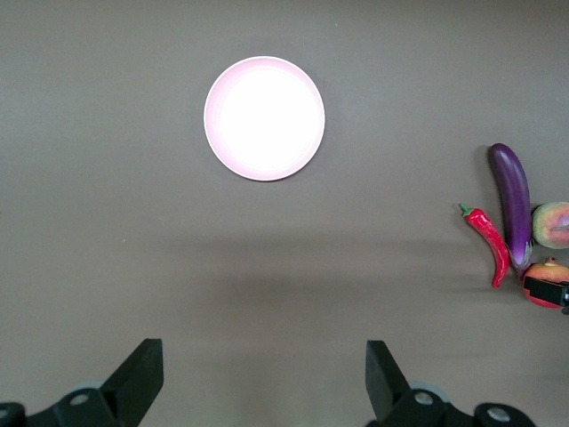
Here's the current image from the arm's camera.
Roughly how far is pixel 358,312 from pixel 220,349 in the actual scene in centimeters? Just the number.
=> 27.1
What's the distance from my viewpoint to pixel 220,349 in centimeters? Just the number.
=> 65.1
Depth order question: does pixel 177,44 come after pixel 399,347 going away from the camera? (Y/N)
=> N
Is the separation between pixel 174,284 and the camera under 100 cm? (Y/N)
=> Y
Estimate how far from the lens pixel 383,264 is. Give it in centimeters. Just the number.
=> 62.6
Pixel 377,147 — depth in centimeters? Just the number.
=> 59.2
